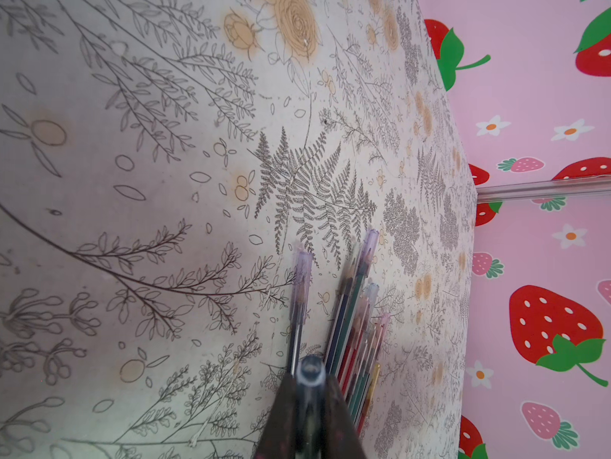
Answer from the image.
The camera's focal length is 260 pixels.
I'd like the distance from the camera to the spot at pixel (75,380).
9.1 centimetres.

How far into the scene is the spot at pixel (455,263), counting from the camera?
51.8 centimetres.

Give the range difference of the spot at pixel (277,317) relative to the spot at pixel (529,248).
-48.0 centimetres.

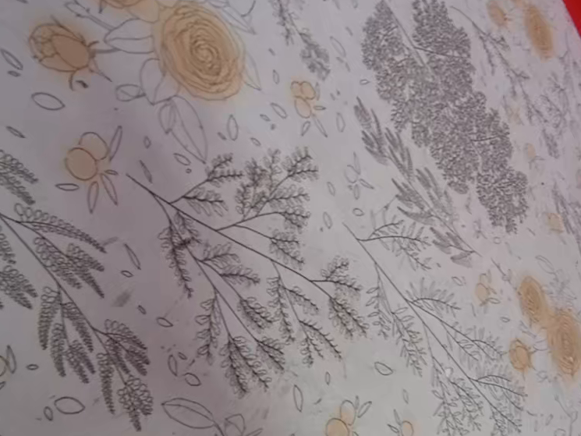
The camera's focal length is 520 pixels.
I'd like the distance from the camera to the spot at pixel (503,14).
38.2 centimetres.

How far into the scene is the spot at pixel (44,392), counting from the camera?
14.9 centimetres.

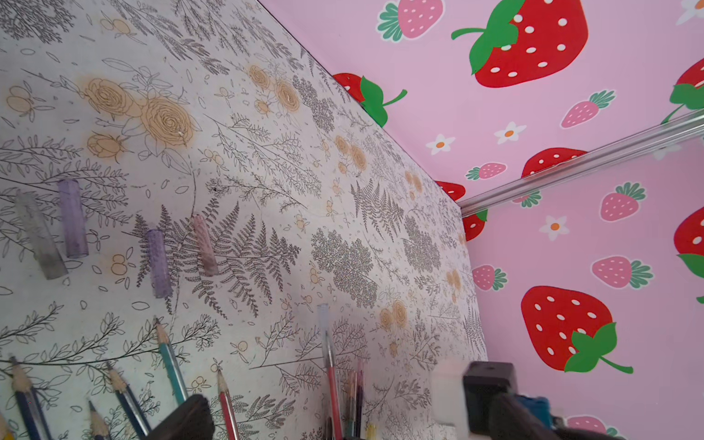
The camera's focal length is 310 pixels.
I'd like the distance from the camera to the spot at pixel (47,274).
16.9 centimetres.

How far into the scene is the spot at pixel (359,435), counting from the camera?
30.7 centimetres.

